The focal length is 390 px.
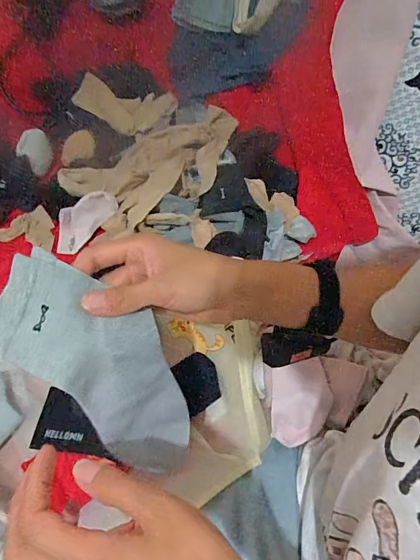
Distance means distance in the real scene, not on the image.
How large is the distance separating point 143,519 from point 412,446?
166 mm

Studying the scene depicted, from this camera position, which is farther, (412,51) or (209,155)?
(209,155)

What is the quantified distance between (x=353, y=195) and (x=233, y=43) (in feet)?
1.155

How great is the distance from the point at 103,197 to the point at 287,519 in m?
0.542

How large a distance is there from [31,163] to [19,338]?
57.3 centimetres

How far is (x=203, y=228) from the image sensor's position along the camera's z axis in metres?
0.613

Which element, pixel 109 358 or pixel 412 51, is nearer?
pixel 109 358

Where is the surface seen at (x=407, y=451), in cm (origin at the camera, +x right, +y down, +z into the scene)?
(9.9, 8.7, 19.8)

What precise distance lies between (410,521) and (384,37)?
1.888 feet

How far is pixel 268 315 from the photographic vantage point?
360 millimetres

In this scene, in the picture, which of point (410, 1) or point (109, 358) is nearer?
point (109, 358)

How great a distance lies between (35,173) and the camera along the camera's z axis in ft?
2.537

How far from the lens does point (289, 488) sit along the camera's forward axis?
0.465 meters

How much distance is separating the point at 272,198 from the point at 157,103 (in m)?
0.339

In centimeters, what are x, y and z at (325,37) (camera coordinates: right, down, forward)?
(18.4, -38.7, 62.6)

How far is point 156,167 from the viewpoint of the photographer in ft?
2.190

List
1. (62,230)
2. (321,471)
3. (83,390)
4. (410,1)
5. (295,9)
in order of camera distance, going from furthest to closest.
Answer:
(62,230) > (295,9) > (410,1) > (321,471) > (83,390)

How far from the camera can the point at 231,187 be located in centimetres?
64.4

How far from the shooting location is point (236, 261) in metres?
0.343

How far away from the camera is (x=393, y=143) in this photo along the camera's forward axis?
57.2cm

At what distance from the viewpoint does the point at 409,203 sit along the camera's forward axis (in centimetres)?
59.0

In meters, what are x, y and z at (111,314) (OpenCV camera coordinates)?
(-0.080, 0.028, 0.316)

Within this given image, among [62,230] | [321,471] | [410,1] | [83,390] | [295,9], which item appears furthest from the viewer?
[62,230]
